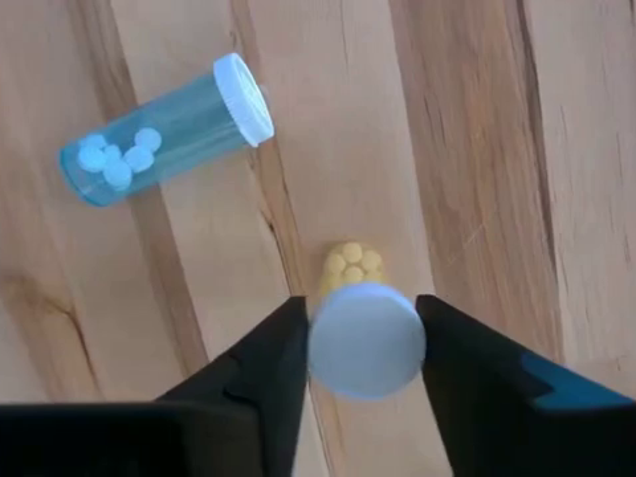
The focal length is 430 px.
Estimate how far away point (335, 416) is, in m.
0.165
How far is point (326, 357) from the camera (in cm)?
9.3
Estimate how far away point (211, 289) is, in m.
0.155
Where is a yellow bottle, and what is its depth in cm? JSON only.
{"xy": [351, 270], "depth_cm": 14.8}
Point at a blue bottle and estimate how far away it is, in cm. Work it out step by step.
Location: (160, 133)
Endpoints: (146, 103), (182, 171)
Span in the image = sqrt((182 - 146)^2 + (171 - 103)^2) = 77 px
True span ≈ 2.4 cm
Depth = focal length * true span / span in the image = 430 * 2.4 / 77 = 13.4 cm
